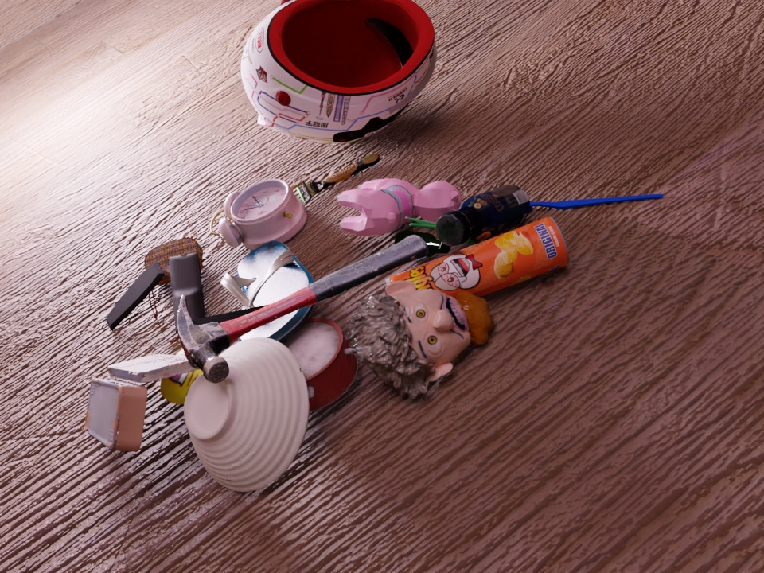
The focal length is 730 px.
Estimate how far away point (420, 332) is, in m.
0.793
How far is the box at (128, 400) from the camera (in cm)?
89.5
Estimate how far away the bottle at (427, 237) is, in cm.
94.7
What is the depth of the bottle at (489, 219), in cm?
91.7
